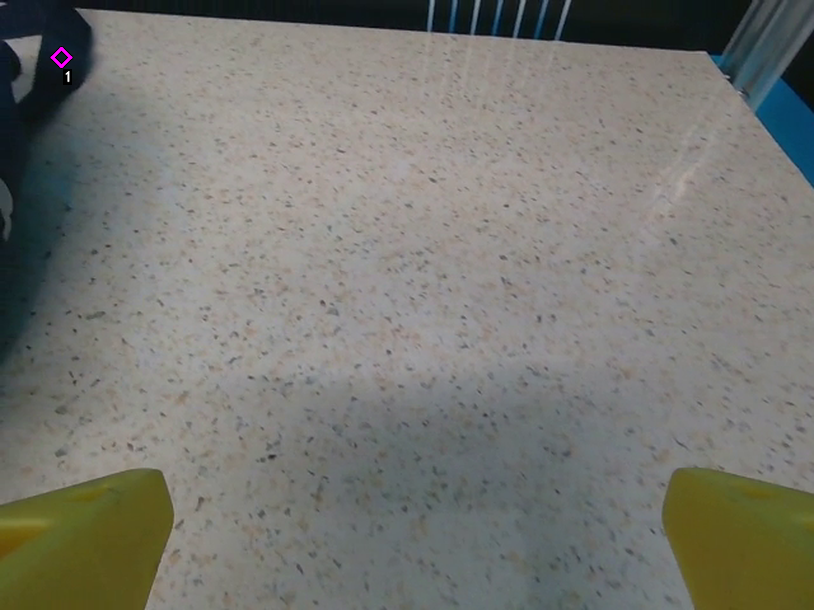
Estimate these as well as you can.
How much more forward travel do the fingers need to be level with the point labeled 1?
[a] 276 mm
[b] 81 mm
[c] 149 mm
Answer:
a
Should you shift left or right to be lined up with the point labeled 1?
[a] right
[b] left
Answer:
b
